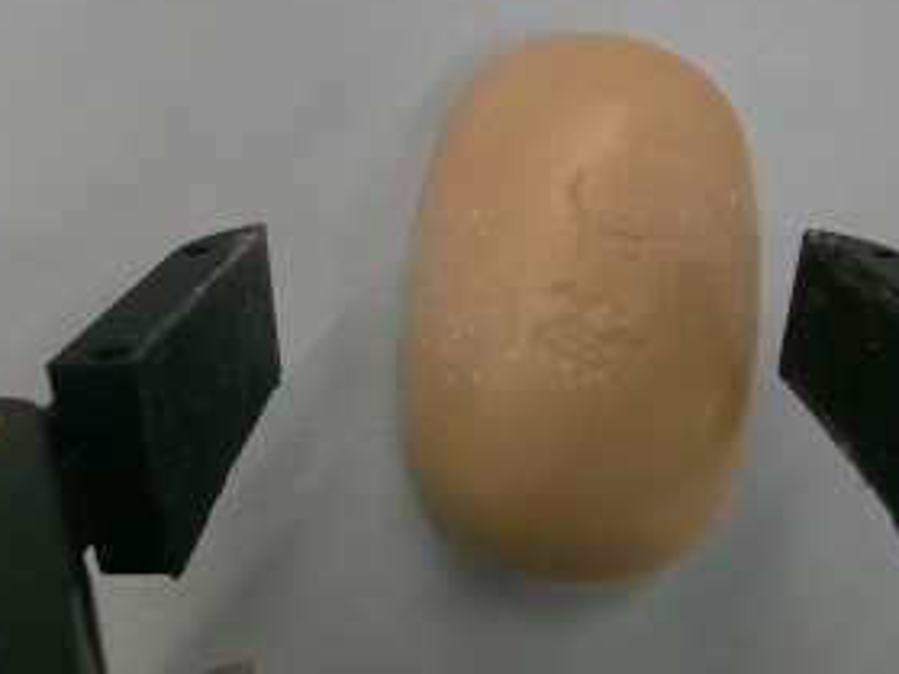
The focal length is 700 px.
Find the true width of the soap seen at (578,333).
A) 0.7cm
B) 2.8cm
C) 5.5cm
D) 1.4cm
C
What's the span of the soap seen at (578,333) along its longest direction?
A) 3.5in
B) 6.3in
A
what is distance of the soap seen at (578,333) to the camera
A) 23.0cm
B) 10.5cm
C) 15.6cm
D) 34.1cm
B
